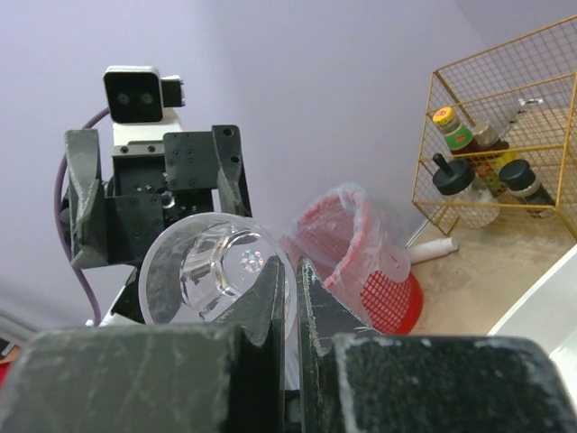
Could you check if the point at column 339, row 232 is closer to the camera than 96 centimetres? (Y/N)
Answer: Y
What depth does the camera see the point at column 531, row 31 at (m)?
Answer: 0.654 metres.
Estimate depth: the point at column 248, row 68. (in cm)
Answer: 65.0 centimetres from the camera.
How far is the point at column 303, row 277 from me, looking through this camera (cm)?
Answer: That's 11.6 centimetres.
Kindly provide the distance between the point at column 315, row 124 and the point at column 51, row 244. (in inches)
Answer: About 21.4 inches apart.
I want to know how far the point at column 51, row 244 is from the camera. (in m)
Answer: I'd say 0.641 metres.
